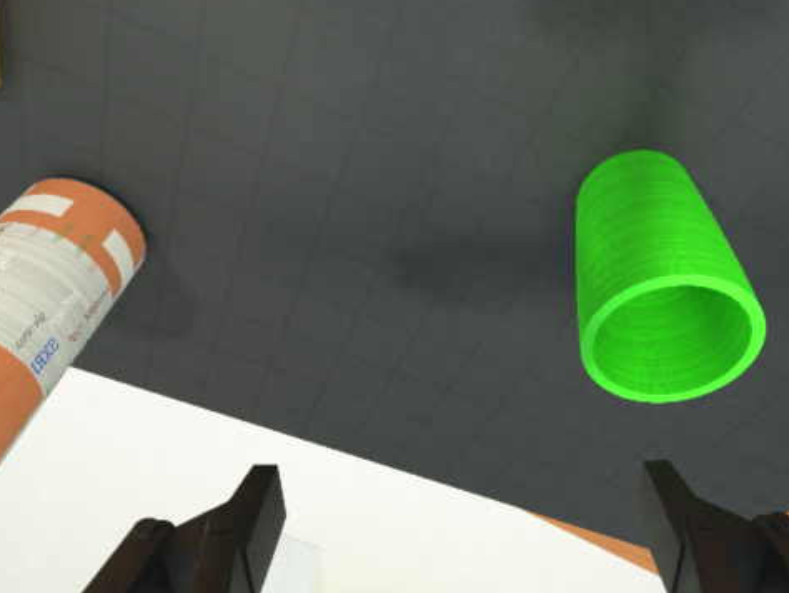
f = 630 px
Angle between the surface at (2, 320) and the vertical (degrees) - 0 degrees
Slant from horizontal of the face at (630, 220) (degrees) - 87 degrees
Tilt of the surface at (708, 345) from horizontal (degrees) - 88 degrees
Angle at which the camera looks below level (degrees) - 49 degrees
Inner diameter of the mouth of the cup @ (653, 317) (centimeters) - 5 centimeters
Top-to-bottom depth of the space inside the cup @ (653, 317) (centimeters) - 8 centimeters
